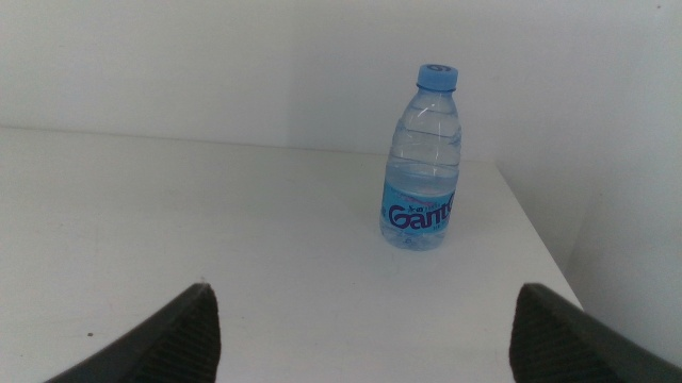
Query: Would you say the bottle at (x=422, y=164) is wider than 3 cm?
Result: yes
